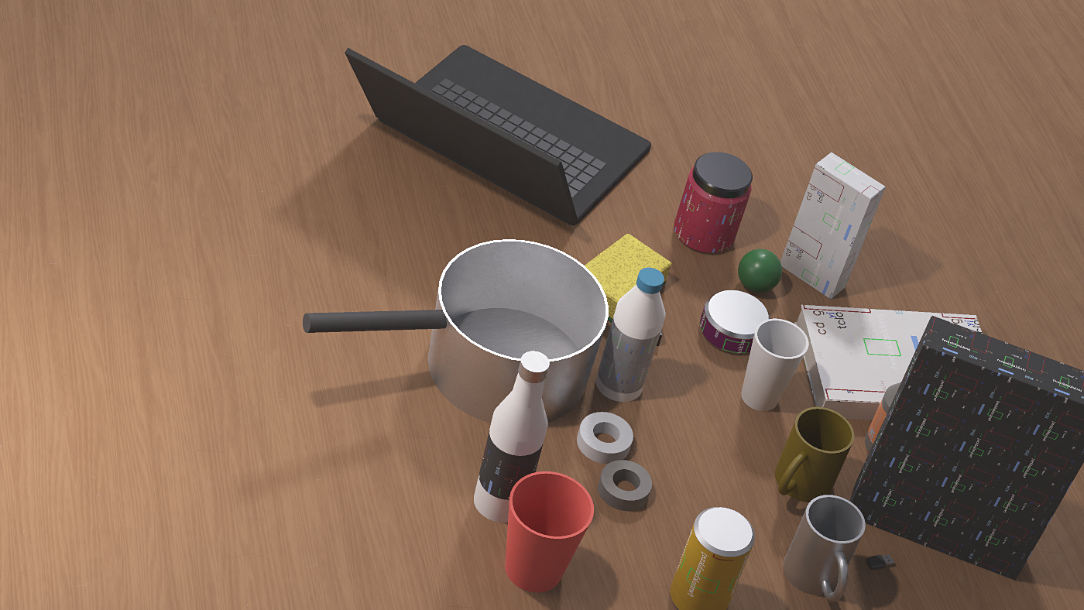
In this picture, how far from the camera is the cup located at column 548, row 515? No need to be exact. Use a full sentence. -> The estimated depth of the cup located at column 548, row 515 from the camera is 7 ft.
Is the can located at column 712, row 560 farther from the camera than point column 7, row 213? -> No.
Say whether the bottle located at column 513, row 439 is located less than 3 ft from the camera that shot this. -> No.
Which is closest to the camera between the mug located at column 825, row 546 and point column 943, row 111? Use a full sentence. -> In the comparison between the mug located at column 825, row 546 and point column 943, row 111, the closer to the camera is the mug located at column 825, row 546.
What's the length of the vector from the mug located at column 825, row 546 to the cup located at column 548, row 515? No need to be exact. Use a full sentence. -> Going straight from the mug located at column 825, row 546 to the cup located at column 548, row 515 covers 1 ft.
From this vantage point, how far off is point column 211, row 107? No need to be exact. Use a full sentence. -> The scene depth at point column 211, row 107 is 8 ft.
How far from the camera would you say point column 705, row 493 is? No need to be exact. Use a full sentence. -> From the viewpoint of this photo, point column 705, row 493 is 7 ft away.
What depth would a depth sensor at the camera report for point column 828, row 371? No need to be exact. Use a full sentence. -> The camera sees point column 828, row 371 at a depth of 8 ft.
